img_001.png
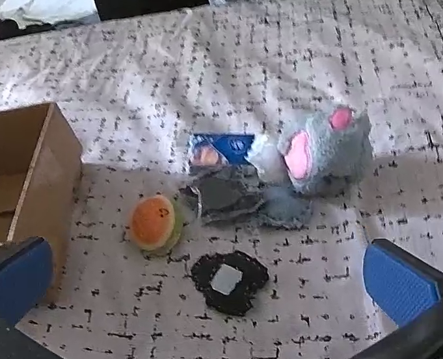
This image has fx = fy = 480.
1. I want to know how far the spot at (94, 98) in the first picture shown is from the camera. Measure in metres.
about 0.660 meters
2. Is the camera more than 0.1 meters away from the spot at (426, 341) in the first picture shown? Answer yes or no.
no
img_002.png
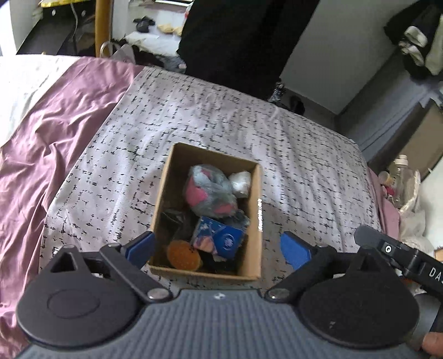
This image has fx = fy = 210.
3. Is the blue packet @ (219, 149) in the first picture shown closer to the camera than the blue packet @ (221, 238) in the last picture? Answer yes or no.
no
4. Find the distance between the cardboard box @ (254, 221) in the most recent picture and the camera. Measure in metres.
about 0.321 meters
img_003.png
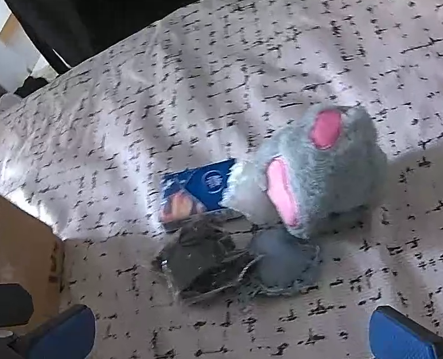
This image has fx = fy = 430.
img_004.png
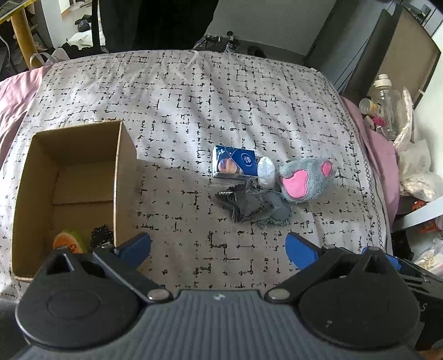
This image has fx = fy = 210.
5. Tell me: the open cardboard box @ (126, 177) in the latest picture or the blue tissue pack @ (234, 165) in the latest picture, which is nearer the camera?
the open cardboard box
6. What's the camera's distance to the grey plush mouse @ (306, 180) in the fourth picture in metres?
about 0.286 meters
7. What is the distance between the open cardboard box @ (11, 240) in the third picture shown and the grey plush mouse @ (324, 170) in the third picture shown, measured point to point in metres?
about 0.278 meters
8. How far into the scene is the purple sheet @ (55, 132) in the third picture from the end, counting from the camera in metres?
about 0.370 meters
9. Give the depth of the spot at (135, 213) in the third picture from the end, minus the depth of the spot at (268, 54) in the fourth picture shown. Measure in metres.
-0.915 meters
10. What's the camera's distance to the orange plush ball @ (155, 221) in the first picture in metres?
about 0.452 meters
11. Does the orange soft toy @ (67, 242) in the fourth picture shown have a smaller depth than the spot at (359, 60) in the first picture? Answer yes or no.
yes
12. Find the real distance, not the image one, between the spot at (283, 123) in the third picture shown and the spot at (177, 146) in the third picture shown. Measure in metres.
about 0.115 meters
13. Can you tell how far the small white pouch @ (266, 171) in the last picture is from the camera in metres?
about 0.317 meters
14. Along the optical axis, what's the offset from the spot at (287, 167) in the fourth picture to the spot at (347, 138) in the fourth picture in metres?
about 0.112 meters
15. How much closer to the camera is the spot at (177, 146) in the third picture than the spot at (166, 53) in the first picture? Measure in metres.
0.267 meters
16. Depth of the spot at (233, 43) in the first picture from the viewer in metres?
about 0.688 meters
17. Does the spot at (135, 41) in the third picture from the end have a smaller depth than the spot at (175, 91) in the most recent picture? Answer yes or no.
no
